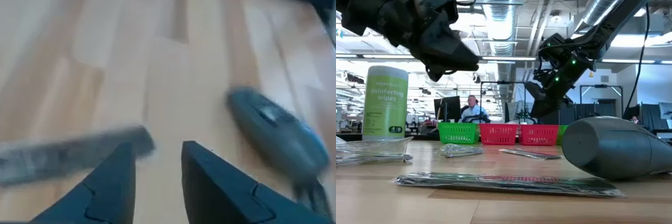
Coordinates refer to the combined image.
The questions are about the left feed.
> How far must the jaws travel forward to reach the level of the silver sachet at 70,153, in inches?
I'd say 5.0 in.
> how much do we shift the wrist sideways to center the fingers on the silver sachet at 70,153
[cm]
About 5.9 cm left, I think.
